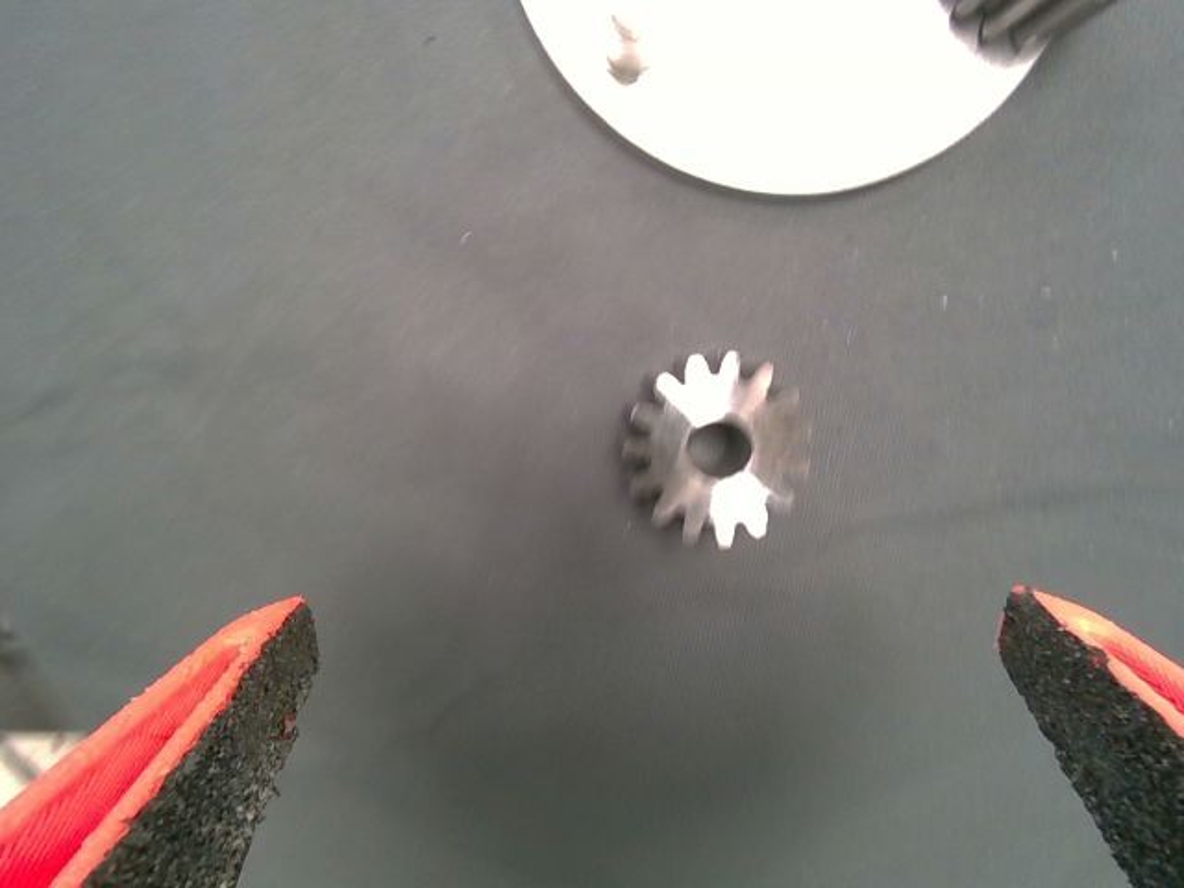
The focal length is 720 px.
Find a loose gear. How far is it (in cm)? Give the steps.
Location: (716, 452)
Edge pixels: (658, 524), (770, 384)
Span in pixels = √((770 - 658)² + (524 - 384)²) = 179 px
Actual span ≈ 4.1 cm
Depth = focal length · actual span / span in pixels = 720 · 4.1 / 179 = 16.5 cm
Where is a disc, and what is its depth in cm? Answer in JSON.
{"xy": [777, 95], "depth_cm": 16.6}
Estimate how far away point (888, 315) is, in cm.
18.1
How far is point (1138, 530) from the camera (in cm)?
19.1
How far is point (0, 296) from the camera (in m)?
0.175
